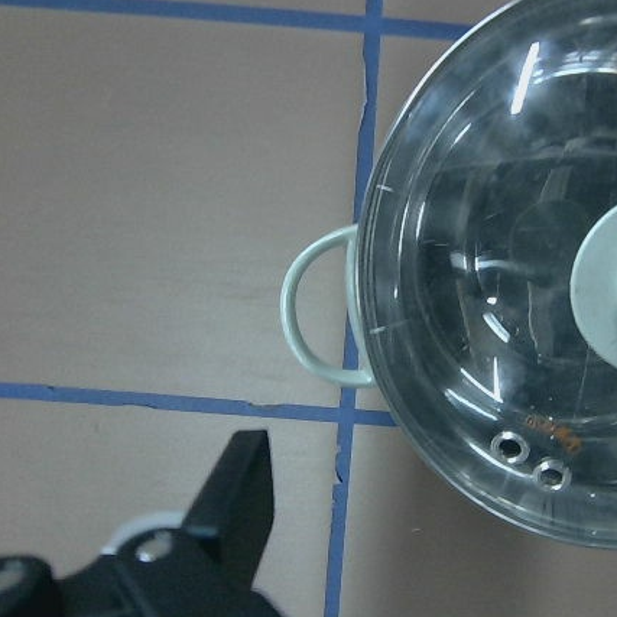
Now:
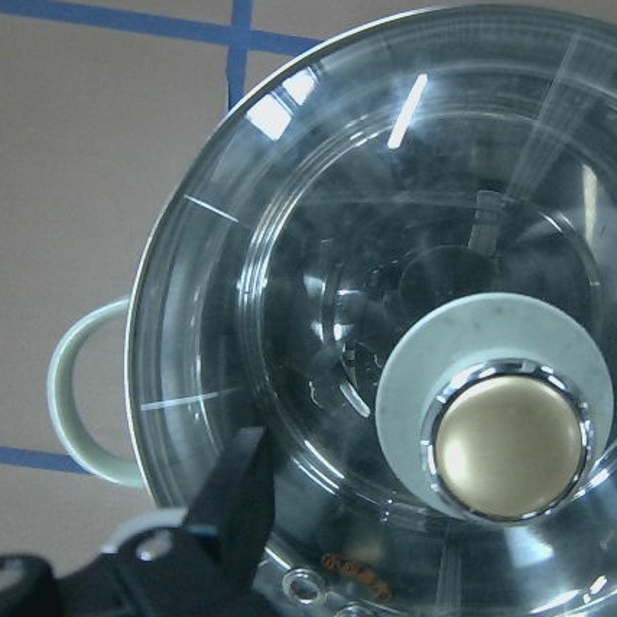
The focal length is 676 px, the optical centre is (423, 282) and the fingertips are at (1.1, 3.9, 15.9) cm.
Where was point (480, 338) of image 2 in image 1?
out of view
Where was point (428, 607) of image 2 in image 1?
[613, 457]
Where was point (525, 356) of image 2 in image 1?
out of view
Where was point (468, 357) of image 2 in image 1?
out of view
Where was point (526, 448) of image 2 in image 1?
out of view
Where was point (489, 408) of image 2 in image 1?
out of view
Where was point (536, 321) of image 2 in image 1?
out of view
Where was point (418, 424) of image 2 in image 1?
[609, 298]
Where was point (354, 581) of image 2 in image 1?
[552, 437]
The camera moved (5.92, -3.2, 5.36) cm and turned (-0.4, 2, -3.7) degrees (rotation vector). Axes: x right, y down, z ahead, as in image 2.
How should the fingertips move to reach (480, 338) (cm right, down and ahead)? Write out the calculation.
Same point in image 1: out of view, so can't triangulate
Depth ≈ 18.7 cm
Right of the camera = (x - centre x) · depth / focal length = (480 - 423) · 18.7 / 676 = 1.6 cm
Down from the camera = (y - centre y) · depth / focal length = (338 - 282) · 18.7 / 676 = 1.5 cm
Offset = (right, down, depth) - fingertips = (1.6, 1.5, 18.7) - (1.1, 3.9, 15.9) = (0.5, -2.4, 2.8) cm
Would the fingertips close on that exact spot? no
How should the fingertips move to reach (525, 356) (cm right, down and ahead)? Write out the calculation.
Same point in image 1: out of view, so can't triangulate
Depth ≈ 18.0 cm
Right of the camera = (x - centre x) · depth / focal length = (525 - 423) · 18.0 / 676 = 2.7 cm
Down from the camera = (y - centre y) · depth / focal length = (356 - 282) · 18.0 / 676 = 2.0 cm
Offset = (right, down, depth) - fingertips = (2.7, 2.0, 18.0) - (1.1, 3.9, 15.9) = (1.6, -1.9, 2.1) cm
Would the fingertips close on that exact spot? no
